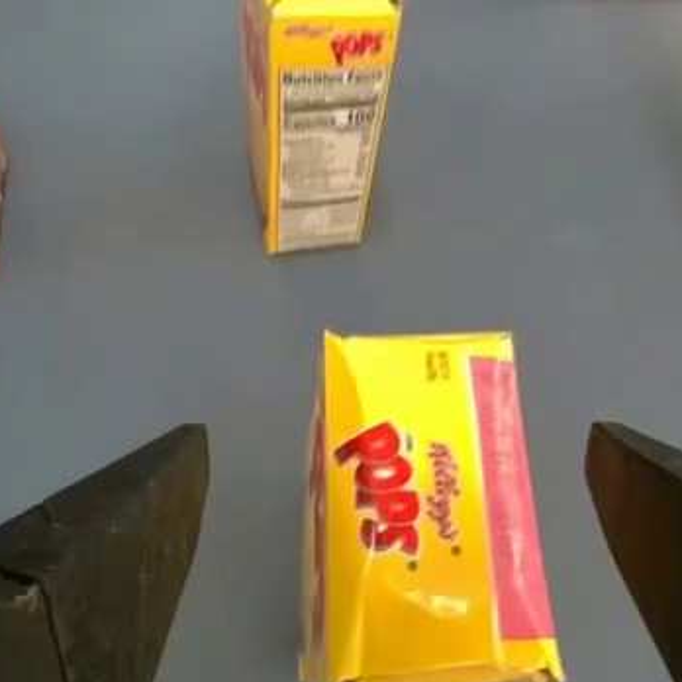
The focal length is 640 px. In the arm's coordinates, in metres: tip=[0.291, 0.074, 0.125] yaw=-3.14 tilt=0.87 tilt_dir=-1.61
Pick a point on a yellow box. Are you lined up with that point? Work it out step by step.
Yellow box: at (426, 514)
Where the gripper would land if lowered vertically: (404, 484)
Gap right in the picture ≈ 0.004 m
Gap up in the picture ≈ -0.006 m
Picture right, in the arm's axes = (cos(yaw), sin(yaw)) = (cos(-3.14), sin(-3.14)) = (-1.000, -0.002)
Picture up, in the arm's axes = (-sin(yaw), cos(yaw)) = (0.002, -1.000)
Move = gap right × picture right + gap up × picture up = 0.004 × (-1.000, -0.002) + (-0.006) × (0.002, -1.000) = (-0.004, 0.006) m
New position = tip + move = (0.291, 0.074) + (-0.004, 0.006) = (0.287, 0.080) m
Length of the move = √((-0.004)² + 0.006²) = 0.007 m
Lined up (within 0.02 m)? 0.007 < 0.02, so yes
